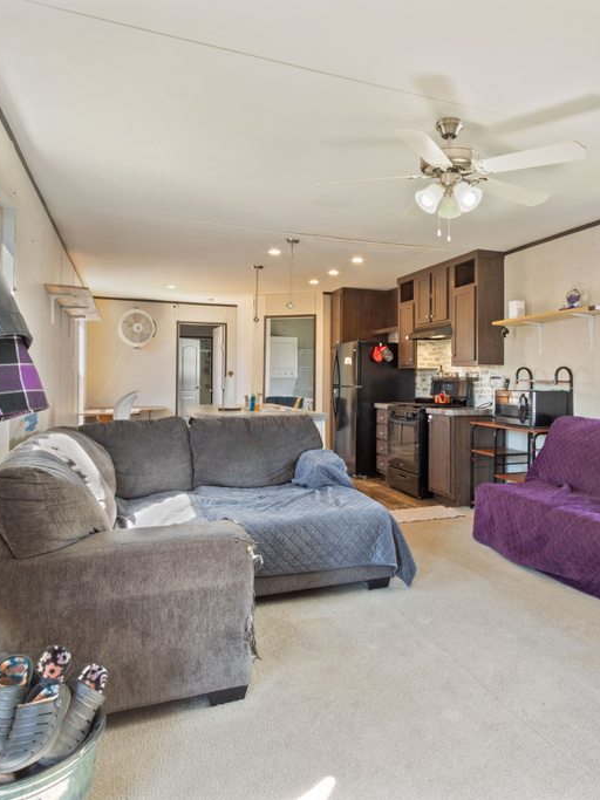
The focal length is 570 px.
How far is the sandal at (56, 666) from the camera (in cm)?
138.7
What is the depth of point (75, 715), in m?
1.380
